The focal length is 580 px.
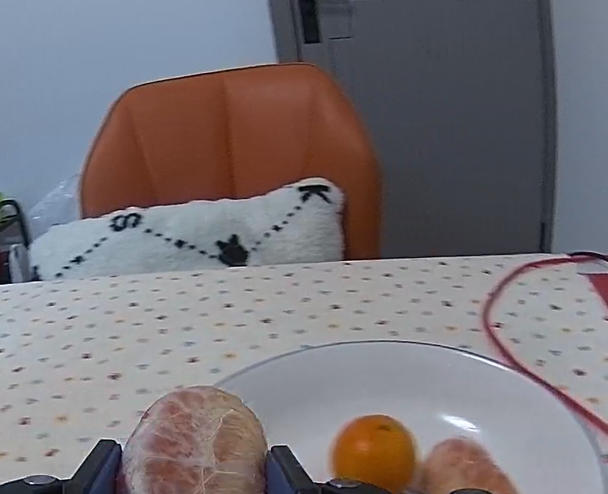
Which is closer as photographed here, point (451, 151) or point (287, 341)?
point (287, 341)

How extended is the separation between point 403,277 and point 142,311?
8.98 inches

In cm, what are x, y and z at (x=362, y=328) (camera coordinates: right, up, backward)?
(4.3, -5.8, -42.5)

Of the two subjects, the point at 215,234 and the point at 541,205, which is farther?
the point at 541,205

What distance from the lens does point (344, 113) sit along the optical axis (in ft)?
2.949

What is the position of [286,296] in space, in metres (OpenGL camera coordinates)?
(-0.015, -0.041, -0.485)

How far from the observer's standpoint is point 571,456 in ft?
0.770

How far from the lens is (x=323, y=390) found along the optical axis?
1.037ft

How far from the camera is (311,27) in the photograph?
1733 millimetres

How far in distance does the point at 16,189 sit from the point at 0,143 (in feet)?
0.604

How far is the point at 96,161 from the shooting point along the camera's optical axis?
0.896 metres

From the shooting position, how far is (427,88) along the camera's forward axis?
1782 mm

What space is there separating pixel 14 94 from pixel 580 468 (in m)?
2.084

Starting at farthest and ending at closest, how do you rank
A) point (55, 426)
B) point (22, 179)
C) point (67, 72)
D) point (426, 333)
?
1. point (22, 179)
2. point (67, 72)
3. point (426, 333)
4. point (55, 426)

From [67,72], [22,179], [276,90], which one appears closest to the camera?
[276,90]

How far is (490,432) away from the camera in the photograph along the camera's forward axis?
0.914ft

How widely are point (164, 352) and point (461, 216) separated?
5.408 ft

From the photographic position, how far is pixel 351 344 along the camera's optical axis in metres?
0.328

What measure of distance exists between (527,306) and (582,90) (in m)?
1.362

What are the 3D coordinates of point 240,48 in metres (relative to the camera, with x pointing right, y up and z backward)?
(-0.183, 0.634, -1.780)

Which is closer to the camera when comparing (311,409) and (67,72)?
(311,409)

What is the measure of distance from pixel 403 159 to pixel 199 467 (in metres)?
1.820

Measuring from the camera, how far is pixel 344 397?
316 mm
